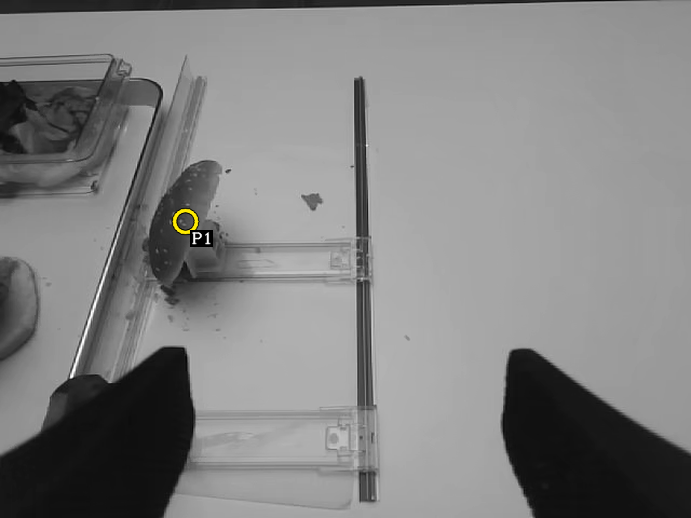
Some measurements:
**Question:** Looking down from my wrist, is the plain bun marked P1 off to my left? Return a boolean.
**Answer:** True

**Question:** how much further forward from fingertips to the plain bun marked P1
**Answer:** 21.8 centimetres.

